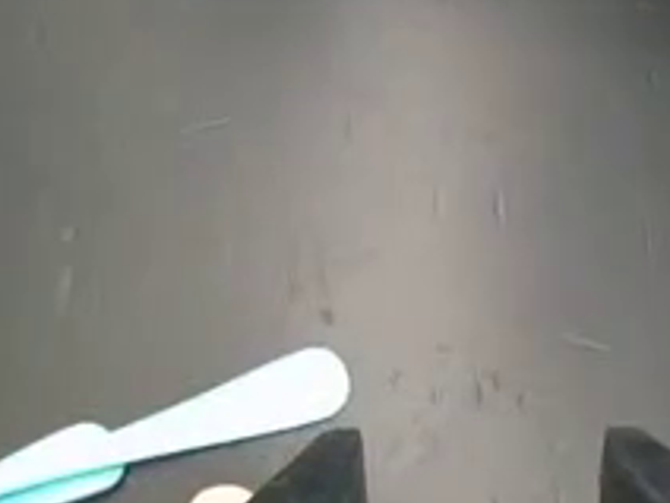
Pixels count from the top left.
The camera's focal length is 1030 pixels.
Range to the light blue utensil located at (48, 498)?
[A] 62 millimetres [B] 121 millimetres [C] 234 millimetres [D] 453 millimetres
C
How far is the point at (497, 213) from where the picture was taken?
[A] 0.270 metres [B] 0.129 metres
A
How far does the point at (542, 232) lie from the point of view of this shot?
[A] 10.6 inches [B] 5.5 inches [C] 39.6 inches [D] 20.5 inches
A
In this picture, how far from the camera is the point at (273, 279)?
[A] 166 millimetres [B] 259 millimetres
B
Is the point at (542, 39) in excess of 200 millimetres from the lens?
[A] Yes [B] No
A
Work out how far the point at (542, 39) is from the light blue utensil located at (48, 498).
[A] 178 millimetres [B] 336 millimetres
A
